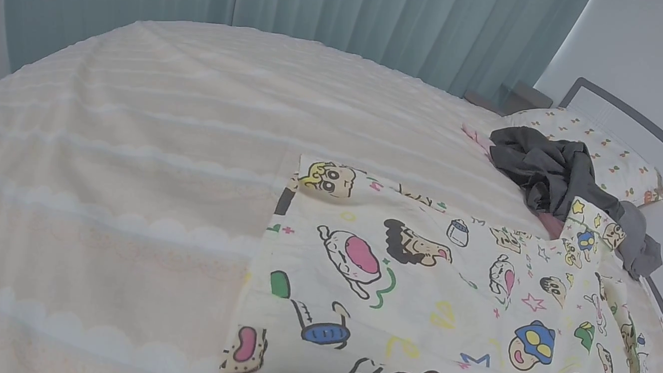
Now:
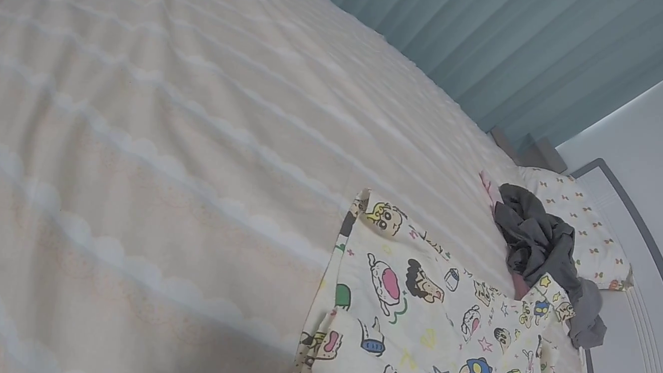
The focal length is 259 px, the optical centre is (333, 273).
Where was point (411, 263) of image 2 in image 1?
[389, 224]
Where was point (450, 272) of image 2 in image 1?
[452, 224]
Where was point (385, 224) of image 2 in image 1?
[332, 184]
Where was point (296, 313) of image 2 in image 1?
[211, 325]
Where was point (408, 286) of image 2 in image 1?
[392, 253]
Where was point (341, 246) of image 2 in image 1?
[275, 226]
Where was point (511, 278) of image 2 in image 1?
[538, 219]
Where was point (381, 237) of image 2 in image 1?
[336, 204]
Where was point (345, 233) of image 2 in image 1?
[281, 211]
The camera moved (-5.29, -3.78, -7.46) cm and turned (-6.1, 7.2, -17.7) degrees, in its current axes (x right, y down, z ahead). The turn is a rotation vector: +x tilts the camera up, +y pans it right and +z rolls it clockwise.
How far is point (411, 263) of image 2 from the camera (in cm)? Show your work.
Match in image 1: (389, 224)
Lens distortion: small
With the camera's turn undone = (389, 224) rotated by (6.1, -7.2, 17.7) degrees = (373, 211)
Shift in y = 211 - 263 = -52 px
Pixels from centre = 211 - 273 = -62 px
Depth = (focal length × move down - pixels from centre × move ahead) / shift = (259 × (-3.78) - (-62) × (-7.46)) / (-52) = (-979.02 - 462.52) / (-52) = -1441.54 / (-52) = 27.7 cm
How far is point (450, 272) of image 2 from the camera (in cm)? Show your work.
Match in image 1: (452, 224)
Lens distortion: too large to triangulate
Depth by eye ≈ 31.7 cm
